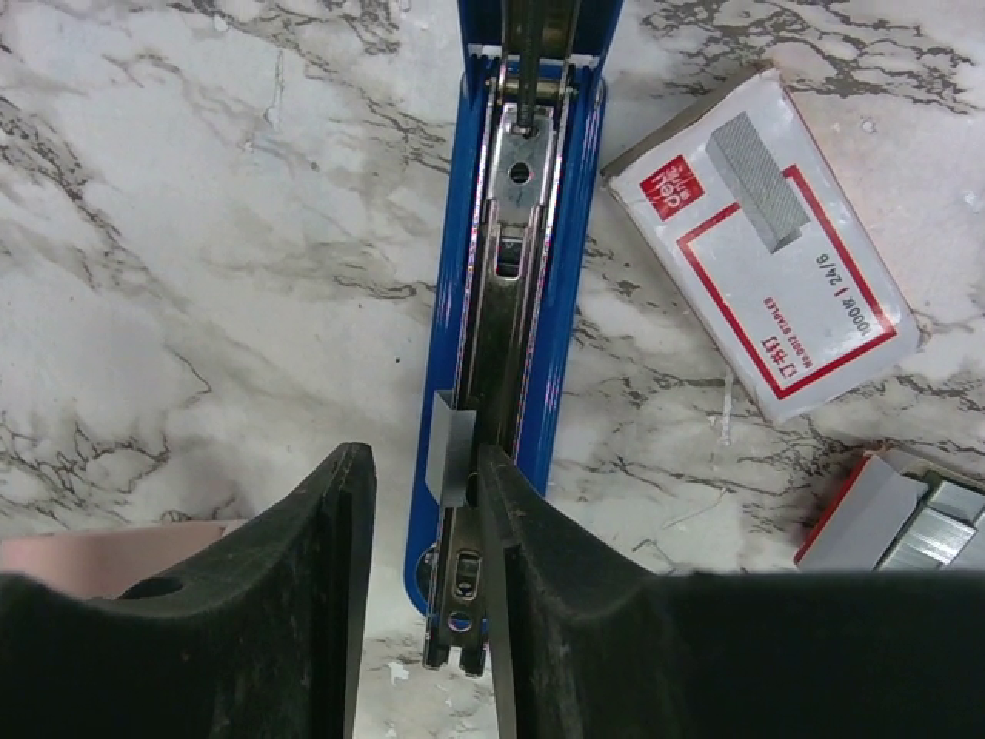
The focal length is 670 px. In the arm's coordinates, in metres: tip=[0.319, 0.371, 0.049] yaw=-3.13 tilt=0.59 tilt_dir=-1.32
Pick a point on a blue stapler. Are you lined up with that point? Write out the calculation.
Blue stapler: pixel (536, 42)
Going straight down, the gripper lands at: (425, 454)
Offset right in the picture ≈ 0.024 m
Offset up in the picture ≈ 0.083 m
Picture right, in the arm's axes = (cos(yaw), sin(yaw)) = (cos(-3.13), sin(-3.13)) = (-1.000, -0.012)
Picture up, in the arm's axes = (-sin(yaw), cos(yaw)) = (0.012, -1.000)
Move = offset right × picture right + offset up × picture up = 0.024 × (-1.000, -0.012) + 0.083 × (0.012, -1.000) = (-0.023, -0.083) m
New position = tip + move = (0.319, 0.371) + (-0.023, -0.083) = (0.296, 0.288) m
Length of the move = √((-0.023)² + (-0.083)²) = 0.086 m
Lined up (within 0.02 m)? 0.086 ≥ 0.02, so no
